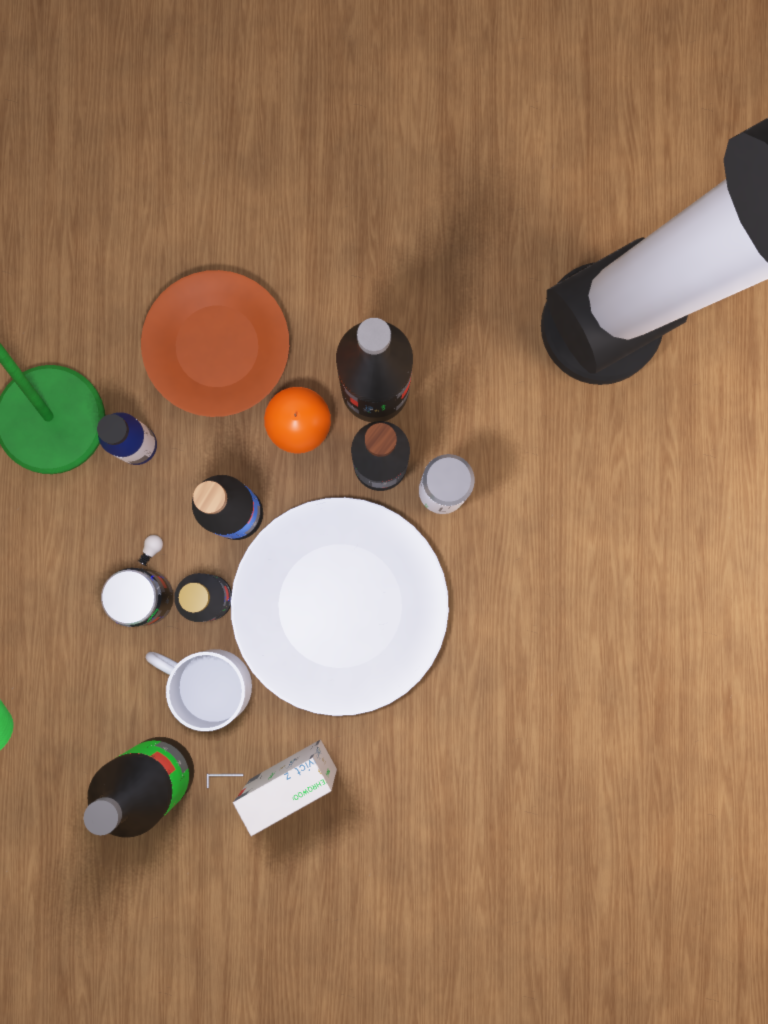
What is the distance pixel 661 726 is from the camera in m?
1.423

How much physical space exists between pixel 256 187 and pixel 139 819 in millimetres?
712

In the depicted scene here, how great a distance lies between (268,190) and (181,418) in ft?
0.914

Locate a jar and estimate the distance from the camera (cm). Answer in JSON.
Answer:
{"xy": [137, 597], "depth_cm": 132.6}

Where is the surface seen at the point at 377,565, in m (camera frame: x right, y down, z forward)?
(-0.007, 0.060, 1.430)

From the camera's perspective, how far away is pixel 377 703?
140.3 cm

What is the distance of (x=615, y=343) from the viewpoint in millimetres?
1312

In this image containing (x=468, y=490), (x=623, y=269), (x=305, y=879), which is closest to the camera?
(x=623, y=269)

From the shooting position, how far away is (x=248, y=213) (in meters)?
1.461

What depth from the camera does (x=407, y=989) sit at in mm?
1403

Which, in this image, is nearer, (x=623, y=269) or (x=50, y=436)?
(x=623, y=269)

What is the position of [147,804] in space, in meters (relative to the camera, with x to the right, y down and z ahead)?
(-0.221, 0.274, 1.203)

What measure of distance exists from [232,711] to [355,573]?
20.4 centimetres

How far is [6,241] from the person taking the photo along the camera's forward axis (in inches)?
57.39

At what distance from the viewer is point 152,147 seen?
4.809 feet

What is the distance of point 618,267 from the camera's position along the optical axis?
1188mm

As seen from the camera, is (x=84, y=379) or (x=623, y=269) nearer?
(x=623, y=269)

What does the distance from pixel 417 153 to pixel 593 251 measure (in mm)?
230
